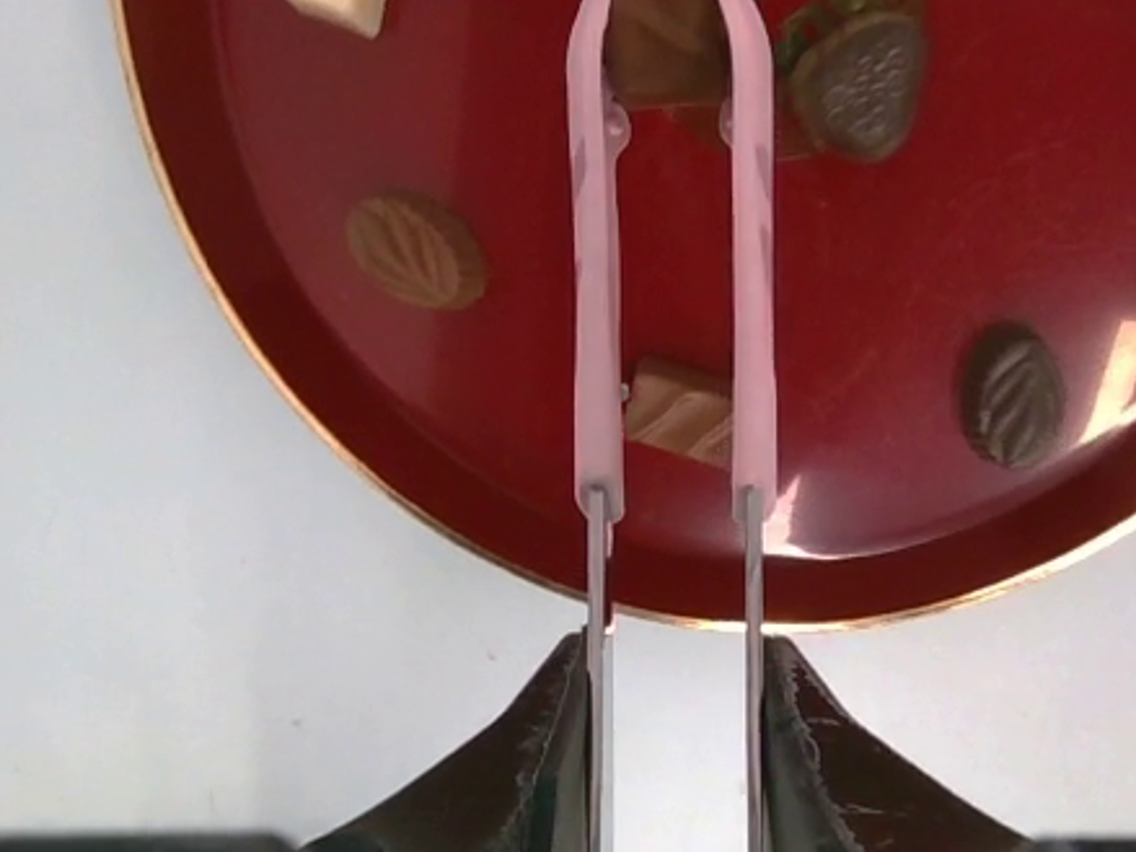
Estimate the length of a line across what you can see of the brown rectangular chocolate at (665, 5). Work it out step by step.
True span ≈ 1.7 cm
Opposite edges: (611, 7), (717, 5)
Span in the image = √((717 − 611)² + (7 − 5)²) = 106 px
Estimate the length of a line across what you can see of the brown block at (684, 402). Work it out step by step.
True span ≈ 2.2 cm
Opposite edges: (672, 451), (693, 369)
Span in the image = √((693 − 672)² + (451 − 369)²) = 85 px
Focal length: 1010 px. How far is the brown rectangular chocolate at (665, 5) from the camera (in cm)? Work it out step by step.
Depth = focal length × true span / span in the image = 1010 × 1.7 / 106 = 16.2 cm
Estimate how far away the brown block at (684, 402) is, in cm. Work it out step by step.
Depth = focal length × true span / span in the image = 1010 × 2.2 / 85 = 26.1 cm
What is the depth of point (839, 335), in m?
0.26
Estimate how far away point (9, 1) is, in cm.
25.3
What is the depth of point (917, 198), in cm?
25.0
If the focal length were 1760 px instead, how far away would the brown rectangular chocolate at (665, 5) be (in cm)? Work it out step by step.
Depth = focal length × true span / span in the image = 1760 × 1.7 / 106 = 28.2 cm
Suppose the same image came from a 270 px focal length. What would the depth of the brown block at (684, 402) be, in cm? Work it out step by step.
Depth = focal length × true span / span in the image = 270 × 2.2 / 85 = 7.0 cm
